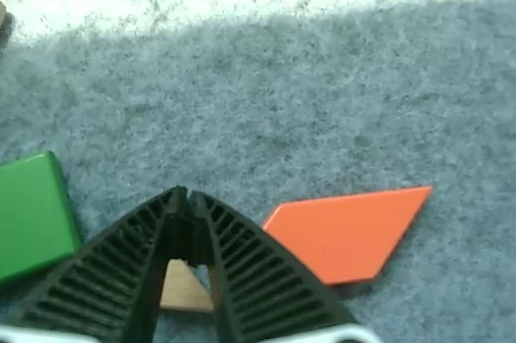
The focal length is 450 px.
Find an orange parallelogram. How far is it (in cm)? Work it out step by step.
Position in the image: (345, 230)
Edge pixels: (345, 196), (356, 282)
Apparent size = sqrt((356 - 345)^2 + (282 - 196)^2) = 87 px
Actual size: about 2.5 cm
Distance = focal length * actual size / apparent size = 450 * 2.5 / 87 = 12.9 cm
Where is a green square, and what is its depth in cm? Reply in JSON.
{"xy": [9, 220], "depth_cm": 13.8}
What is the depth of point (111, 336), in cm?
7.8
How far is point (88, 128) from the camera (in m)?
0.155
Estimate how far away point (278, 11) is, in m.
0.168
